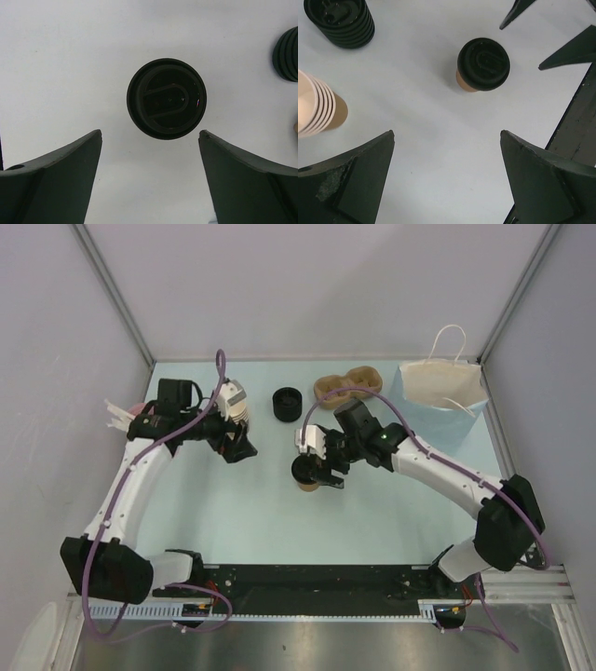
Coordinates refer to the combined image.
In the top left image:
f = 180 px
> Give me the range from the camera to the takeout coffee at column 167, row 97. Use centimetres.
18.7
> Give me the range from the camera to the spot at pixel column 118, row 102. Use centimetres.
27.9
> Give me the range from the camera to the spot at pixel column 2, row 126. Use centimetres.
25.8
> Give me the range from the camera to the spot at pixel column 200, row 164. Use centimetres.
30.4
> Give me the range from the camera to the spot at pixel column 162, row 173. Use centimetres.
29.6
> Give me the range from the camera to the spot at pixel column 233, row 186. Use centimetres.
8.8
